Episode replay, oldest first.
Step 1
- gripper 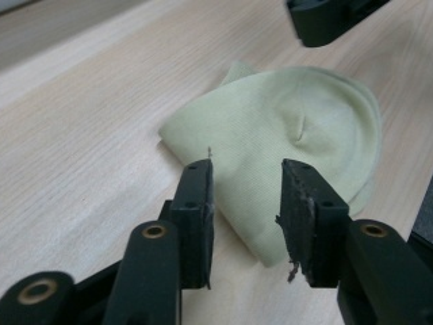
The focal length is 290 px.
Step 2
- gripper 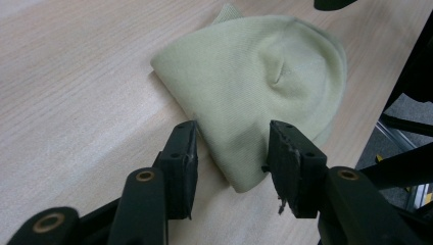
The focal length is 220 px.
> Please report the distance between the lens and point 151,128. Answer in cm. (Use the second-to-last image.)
14.9 centimetres
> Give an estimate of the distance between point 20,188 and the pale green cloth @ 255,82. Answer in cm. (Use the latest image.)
10.9 centimetres
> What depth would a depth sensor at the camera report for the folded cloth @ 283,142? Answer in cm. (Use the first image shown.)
13.6 centimetres
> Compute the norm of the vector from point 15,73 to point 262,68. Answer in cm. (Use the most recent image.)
11.5 centimetres
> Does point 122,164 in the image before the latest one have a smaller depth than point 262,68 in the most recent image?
no
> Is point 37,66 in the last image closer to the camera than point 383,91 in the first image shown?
yes
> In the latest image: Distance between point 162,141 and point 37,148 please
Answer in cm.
5.2 centimetres
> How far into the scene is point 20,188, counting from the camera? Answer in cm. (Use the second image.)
8.7 centimetres
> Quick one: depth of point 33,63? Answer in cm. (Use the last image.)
10.2 centimetres
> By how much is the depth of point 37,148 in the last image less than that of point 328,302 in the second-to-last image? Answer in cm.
3.6 centimetres
